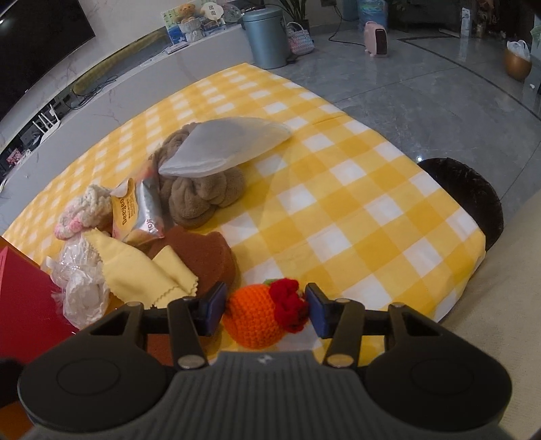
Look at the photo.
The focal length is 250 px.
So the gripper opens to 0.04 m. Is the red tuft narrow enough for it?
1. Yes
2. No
1. Yes
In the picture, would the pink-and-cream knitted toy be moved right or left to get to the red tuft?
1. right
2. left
1. right
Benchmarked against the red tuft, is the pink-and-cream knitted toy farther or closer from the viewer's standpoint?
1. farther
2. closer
1. farther
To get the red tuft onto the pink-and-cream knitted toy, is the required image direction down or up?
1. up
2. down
1. up
